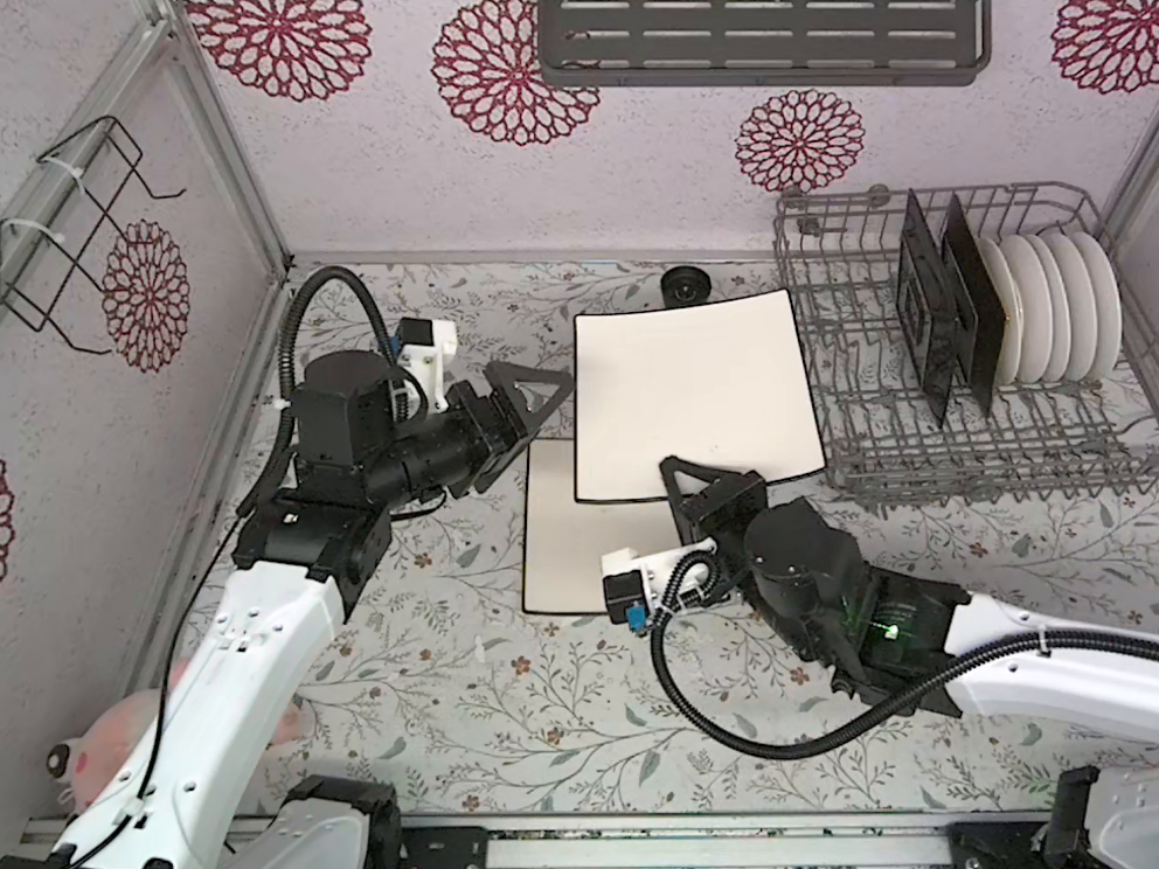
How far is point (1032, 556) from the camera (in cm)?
94.7
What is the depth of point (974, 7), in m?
0.948
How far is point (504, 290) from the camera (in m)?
1.202
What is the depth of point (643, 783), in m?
0.805
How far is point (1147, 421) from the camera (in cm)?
103.0
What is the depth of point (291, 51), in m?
1.031
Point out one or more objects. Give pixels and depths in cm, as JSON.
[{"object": "grey wire dish rack", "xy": [985, 345], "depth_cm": 98.1}]
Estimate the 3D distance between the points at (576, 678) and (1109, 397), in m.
0.731
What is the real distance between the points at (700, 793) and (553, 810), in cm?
13.5
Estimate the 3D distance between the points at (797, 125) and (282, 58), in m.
0.642
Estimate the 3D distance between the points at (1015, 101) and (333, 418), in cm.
92.2
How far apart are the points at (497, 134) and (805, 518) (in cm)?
74.2
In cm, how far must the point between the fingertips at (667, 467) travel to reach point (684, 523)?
9.4
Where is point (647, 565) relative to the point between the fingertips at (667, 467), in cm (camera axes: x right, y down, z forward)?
-1.7, 6.0, -9.7
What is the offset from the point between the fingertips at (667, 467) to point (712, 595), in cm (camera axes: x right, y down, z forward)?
3.1, 7.9, -10.7
